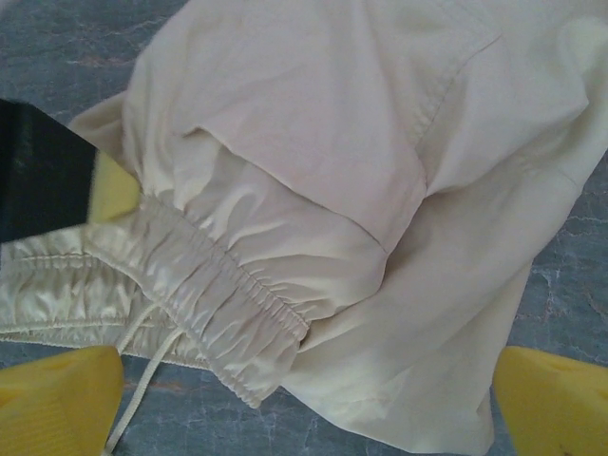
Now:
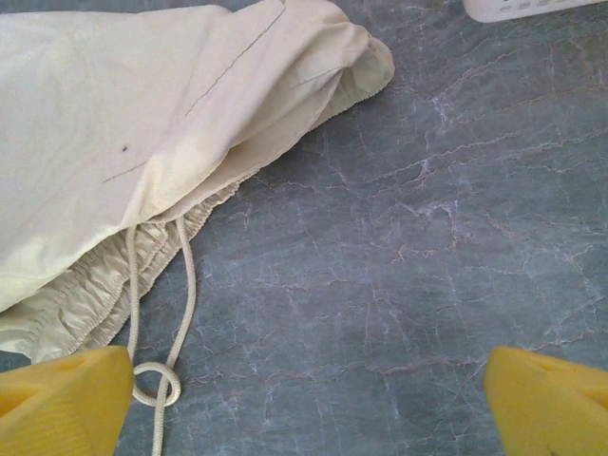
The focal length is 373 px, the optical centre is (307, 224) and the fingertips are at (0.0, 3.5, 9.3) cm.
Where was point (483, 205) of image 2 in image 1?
[585, 284]
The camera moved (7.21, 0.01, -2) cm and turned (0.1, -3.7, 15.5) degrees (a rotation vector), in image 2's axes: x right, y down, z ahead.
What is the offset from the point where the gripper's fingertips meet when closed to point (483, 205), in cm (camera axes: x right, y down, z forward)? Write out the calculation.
Same point in image 1: (585, 284)
Lens distortion: small
Without the rotation = (585, 284) rotated by (-0.1, 3.7, -15.5) degrees = (631, 204)
Shift in x = 631 - 483 = 148 px
Pixels from centre = 631 - 307 = 324 px
Depth = (focal length · move right - pixels from centre · move ahead) / shift = (373 · 7.21 - 324 · (-2)) / 148 = (2689.33 - (-648)) / 148 = 3337.33 / 148 = 22.5 cm
Right of the camera = (x - centre x) · depth / focal length = (483 - 307) · 22.5 / 373 = 10.6 cm
Down from the camera = (y - centre y) · depth / focal length = (205 - 224) · 22.5 / 373 = -1.1 cm
Offset = (right, down, depth) - fingertips = (10.6, -1.1, 22.5) - (0.0, 3.5, 9.3) = (10.6, -4.6, 13.2) cm
Would closing now pinch that exact spot? no
